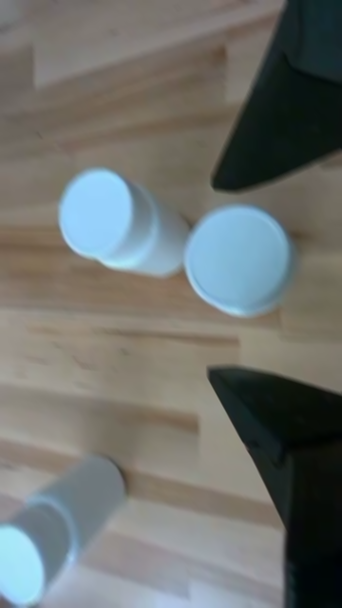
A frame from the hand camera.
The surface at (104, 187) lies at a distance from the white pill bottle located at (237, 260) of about 61 millimetres.
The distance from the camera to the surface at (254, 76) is 168 millimetres.
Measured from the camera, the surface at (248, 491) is 171 millimetres away.
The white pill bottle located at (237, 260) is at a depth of 103 millimetres.
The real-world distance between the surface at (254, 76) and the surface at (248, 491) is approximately 230 millimetres.
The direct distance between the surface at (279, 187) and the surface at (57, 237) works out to 150 millimetres.
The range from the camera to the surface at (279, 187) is 163 millimetres.
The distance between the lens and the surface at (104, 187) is 122 millimetres.
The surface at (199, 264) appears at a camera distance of 109 millimetres.
